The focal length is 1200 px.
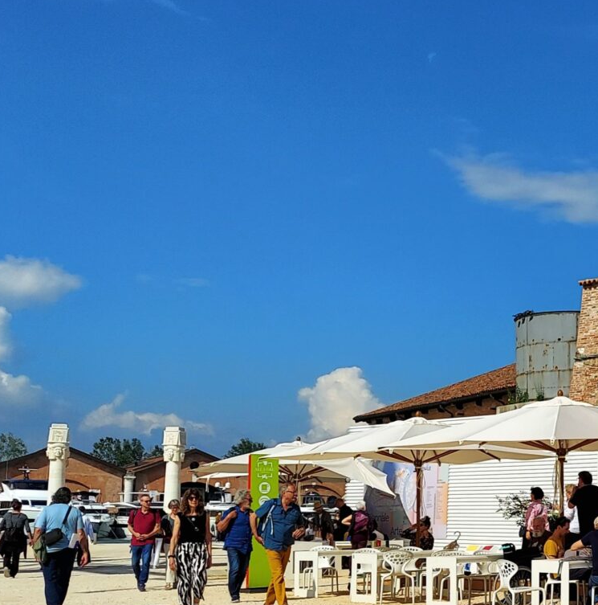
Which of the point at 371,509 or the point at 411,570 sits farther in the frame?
the point at 371,509

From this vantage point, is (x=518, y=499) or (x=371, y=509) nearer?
(x=518, y=499)

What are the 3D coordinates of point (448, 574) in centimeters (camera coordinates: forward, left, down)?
(1516, -188, 343)

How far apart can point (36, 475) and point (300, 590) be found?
162 feet

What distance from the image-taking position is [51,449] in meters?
35.6

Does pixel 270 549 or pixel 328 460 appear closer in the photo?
pixel 270 549

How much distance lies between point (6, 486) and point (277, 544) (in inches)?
1798

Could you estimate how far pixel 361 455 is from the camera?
61.9 ft

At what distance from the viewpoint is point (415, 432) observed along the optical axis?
17.8 metres

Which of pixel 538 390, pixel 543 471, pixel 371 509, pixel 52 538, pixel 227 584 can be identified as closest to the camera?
pixel 52 538

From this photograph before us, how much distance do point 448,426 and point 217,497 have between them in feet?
167

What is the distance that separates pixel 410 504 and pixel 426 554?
12628 mm

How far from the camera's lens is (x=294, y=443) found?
919 inches

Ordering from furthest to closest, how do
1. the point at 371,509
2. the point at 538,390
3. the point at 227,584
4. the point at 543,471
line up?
the point at 538,390, the point at 371,509, the point at 543,471, the point at 227,584

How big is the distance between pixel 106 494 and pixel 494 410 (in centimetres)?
2800

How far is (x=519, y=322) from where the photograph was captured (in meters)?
39.2

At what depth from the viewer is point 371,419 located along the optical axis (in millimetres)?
48066

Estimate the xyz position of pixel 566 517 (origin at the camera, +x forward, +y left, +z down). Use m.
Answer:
(15.69, -3.49, 2.80)

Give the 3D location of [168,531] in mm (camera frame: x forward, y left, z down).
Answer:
(19288, 2087, 3670)

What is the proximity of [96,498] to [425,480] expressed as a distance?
123 ft

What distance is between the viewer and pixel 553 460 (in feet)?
82.1

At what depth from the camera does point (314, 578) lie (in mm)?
16216

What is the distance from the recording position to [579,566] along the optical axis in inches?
540
